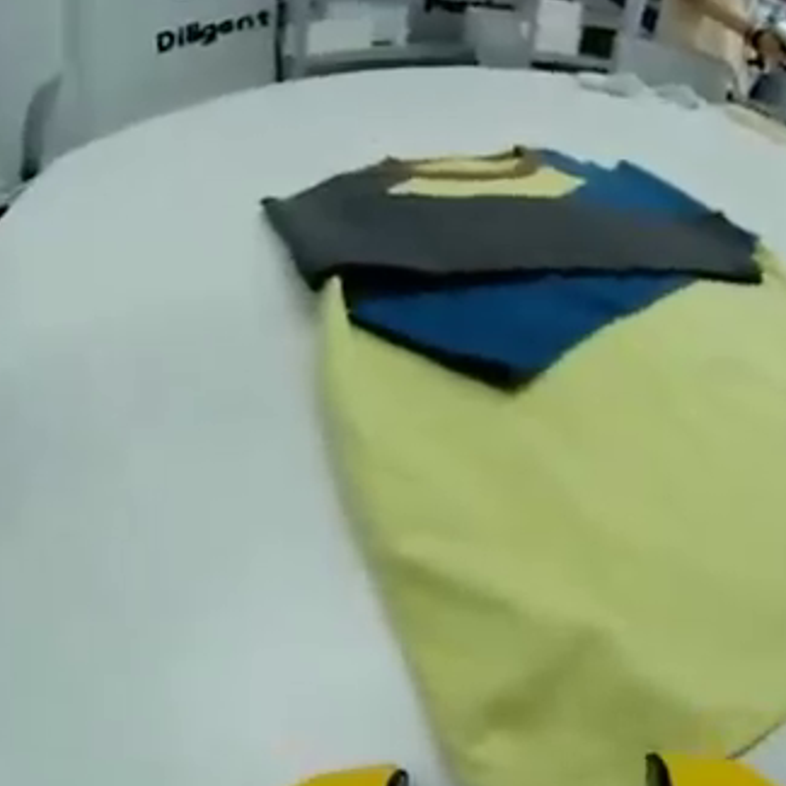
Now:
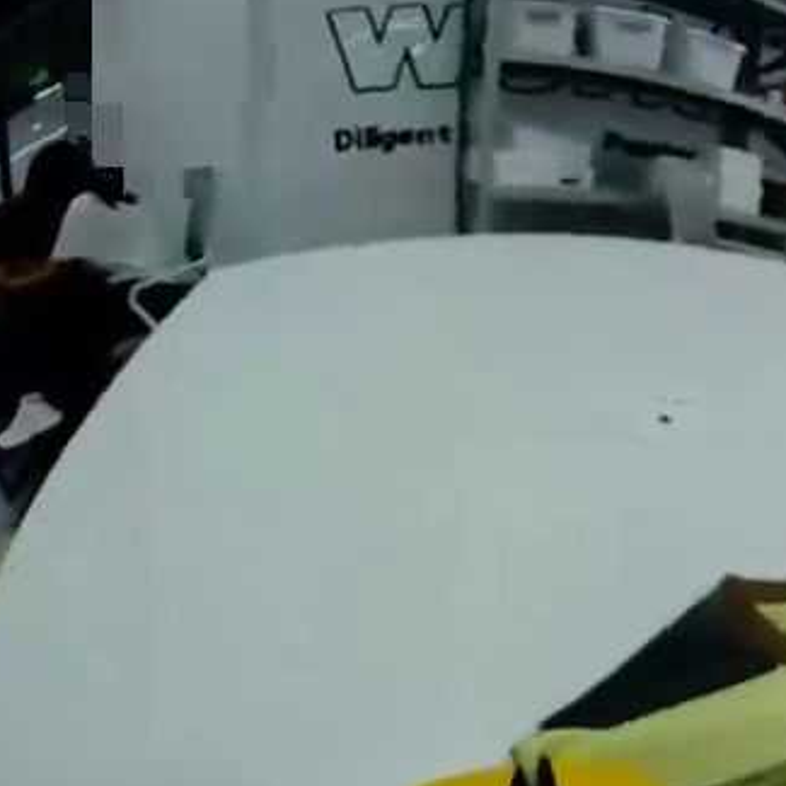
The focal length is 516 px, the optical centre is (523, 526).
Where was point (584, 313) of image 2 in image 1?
[341, 105]
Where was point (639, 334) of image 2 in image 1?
[381, 109]
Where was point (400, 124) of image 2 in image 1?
[220, 16]
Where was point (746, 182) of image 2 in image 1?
[564, 27]
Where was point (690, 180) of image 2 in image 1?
[505, 28]
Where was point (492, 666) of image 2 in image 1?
[215, 237]
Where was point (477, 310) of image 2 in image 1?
[257, 119]
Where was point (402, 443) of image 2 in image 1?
[186, 181]
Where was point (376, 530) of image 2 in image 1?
[161, 214]
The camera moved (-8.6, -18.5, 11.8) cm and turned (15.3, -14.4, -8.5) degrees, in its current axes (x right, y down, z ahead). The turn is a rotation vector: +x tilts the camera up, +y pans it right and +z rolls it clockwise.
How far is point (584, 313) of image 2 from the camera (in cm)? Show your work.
Same point in image 1: (341, 105)
Lens distortion: too large to triangulate
Depth by eye: about 49.9 cm
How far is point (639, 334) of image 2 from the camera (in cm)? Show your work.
Same point in image 1: (381, 109)
Lens distortion: too large to triangulate
Depth by eye: about 46.9 cm
